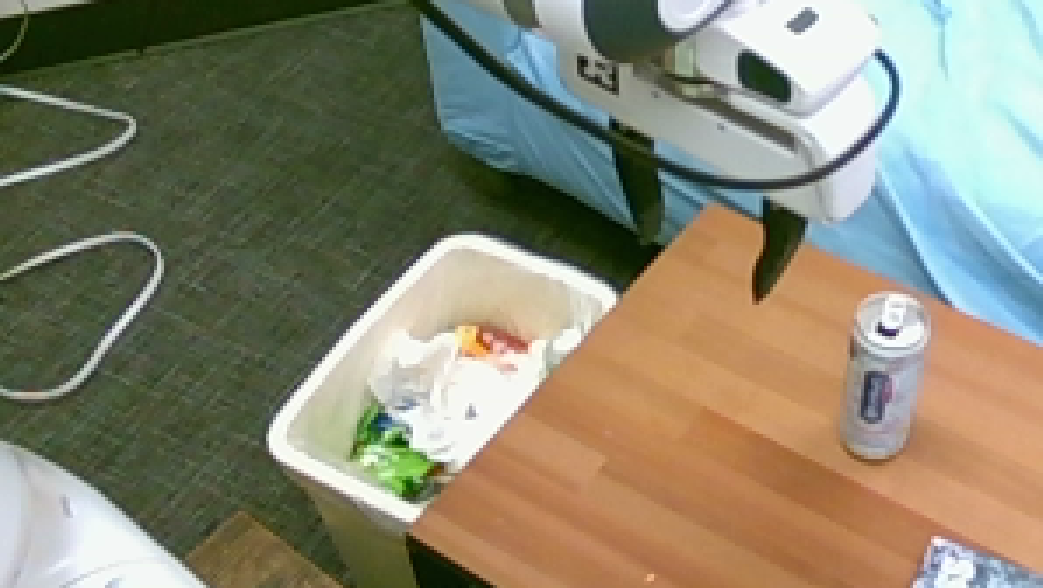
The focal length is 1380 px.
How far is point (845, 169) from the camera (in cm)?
70.2
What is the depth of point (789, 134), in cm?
71.5
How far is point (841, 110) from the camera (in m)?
0.69
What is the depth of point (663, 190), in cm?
84.9
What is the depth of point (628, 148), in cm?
81.9
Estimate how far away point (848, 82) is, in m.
0.69
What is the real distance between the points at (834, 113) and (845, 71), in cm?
2.2
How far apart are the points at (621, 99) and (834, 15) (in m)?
0.15
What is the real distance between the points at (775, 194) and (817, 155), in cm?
5.9
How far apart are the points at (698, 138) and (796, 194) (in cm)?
6.6
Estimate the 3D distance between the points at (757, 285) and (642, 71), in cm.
14.7
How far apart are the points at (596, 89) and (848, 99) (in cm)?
16.6
